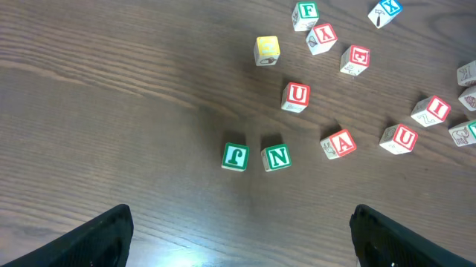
From this photo, how wide is the yellow-topped cube at pixel [266, 51]? Round it.
=> Roughly 4 cm.
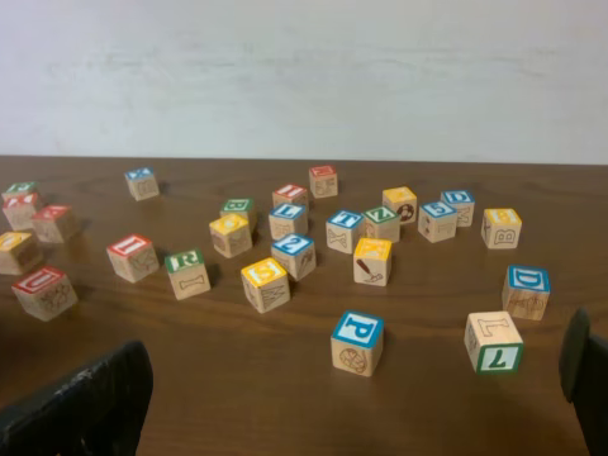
From this photo, how wide is the yellow-faced cube at pixel [264, 274]? Round it.
=> Roughly 4 cm.
